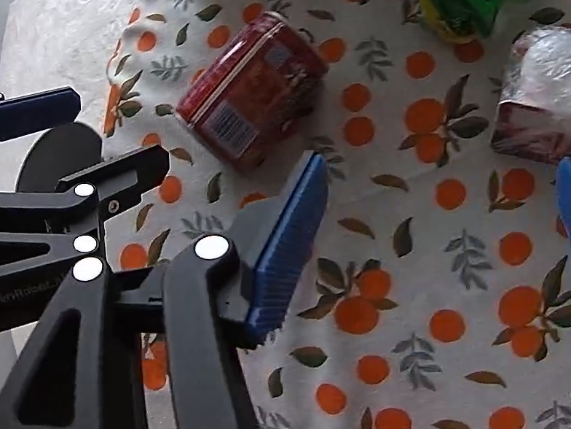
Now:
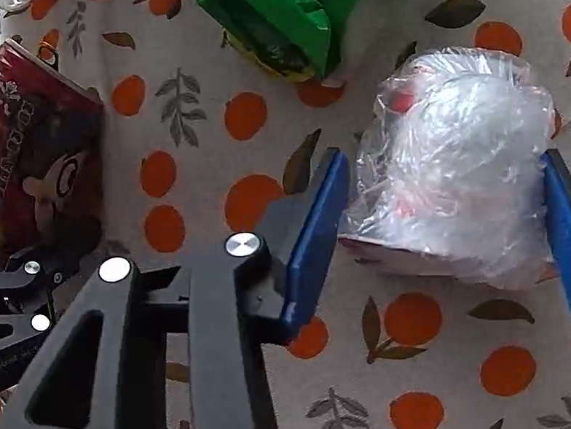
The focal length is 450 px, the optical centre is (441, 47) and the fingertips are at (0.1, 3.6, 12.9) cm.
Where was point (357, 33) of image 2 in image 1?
[500, 20]
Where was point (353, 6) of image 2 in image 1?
[501, 4]
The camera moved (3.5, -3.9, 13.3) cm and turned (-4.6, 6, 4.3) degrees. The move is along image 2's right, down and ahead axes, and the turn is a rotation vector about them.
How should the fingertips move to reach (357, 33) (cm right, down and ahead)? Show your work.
Match in image 1: (500, 20)
Lens distortion: small
Corrected for the turn = (500, 20) rotated by (4.6, -6, -4.3) degrees = (449, -19)
Shift in x = 449 − 357 = 92 px
Pixels from centre = 449 − 441 = 8 px
Depth = (focal length × move right − pixels from centre × move ahead) / shift = (450 × 3.5 − 8 × 13.3) / 92 = (1575 − 106.4) / 92 = 1468.6 / 92 = 16.0 cm
Right of the camera = (x − centre x) × depth / focal length = (357 − 441) × 16.0 / 450 = -3.0 cm
Down from the camera = (y − centre y) × depth / focal length = (33 − 47) × 16.0 / 450 = -0.5 cm
From the fingertips = (right, down, depth) − fingertips = (-3.0, -0.5, 16.0) − (0.1, 3.6, 12.9) = (-3.1, -4.1, 3.1) cm
Between the fingers? no
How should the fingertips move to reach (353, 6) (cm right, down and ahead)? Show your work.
Match in image 1: (501, 4)
Lens distortion: small
Corrected for the turn = (501, 4) rotated by (4.6, -6, -4.3) degrees = (449, -35)
Shift in x = 449 − 353 = 96 px
Pixels from centre = 449 − 441 = 8 px
Depth = (focal length × move right − pixels from centre × move ahead) / shift = (450 × 3.5 − 8 × 13.3) / 96 = (1575 − 106.4) / 96 = 1468.6 / 96 = 15.3 cm
Right of the camera = (x − centre x) × depth / focal length = (353 − 441) × 15.3 / 450 = -3.0 cm
Down from the camera = (y − centre y) × depth / focal length = (6 − 47) × 15.3 / 450 = -1.4 cm
From the fingertips = (right, down, depth) − fingertips = (-3.0, -1.4, 15.3) − (0.1, 3.6, 12.9) = (-3.1, -5.0, 2.4) cm
Between the fingers? no
